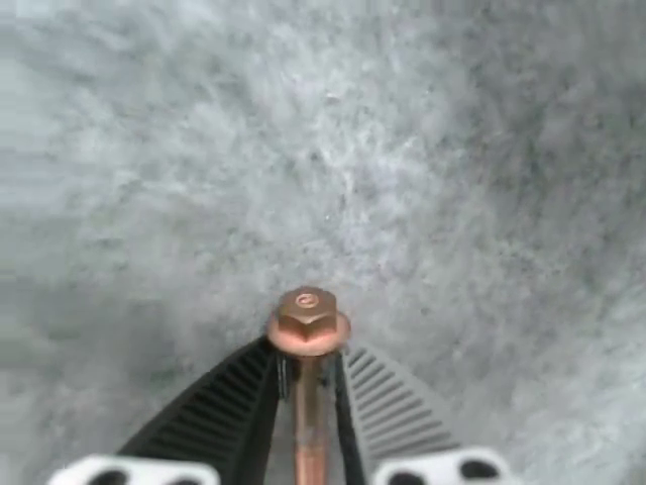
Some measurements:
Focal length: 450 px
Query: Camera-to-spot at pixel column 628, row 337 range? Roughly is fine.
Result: It's 17 cm away.
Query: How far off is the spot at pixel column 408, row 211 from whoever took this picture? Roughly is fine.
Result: The spot at pixel column 408, row 211 sits about 12 cm away.
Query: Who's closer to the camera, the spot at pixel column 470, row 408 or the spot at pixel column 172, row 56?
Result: It's the spot at pixel column 172, row 56.
